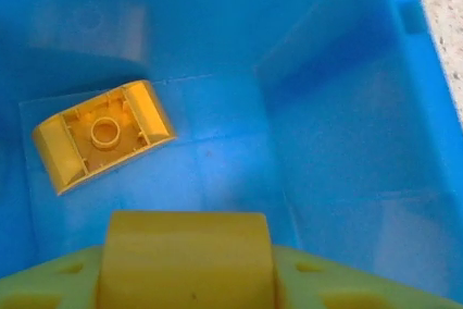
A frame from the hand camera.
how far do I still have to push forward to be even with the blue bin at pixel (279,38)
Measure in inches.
Around 4.5 in.
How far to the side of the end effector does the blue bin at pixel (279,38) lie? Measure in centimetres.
Right 4.2 cm.
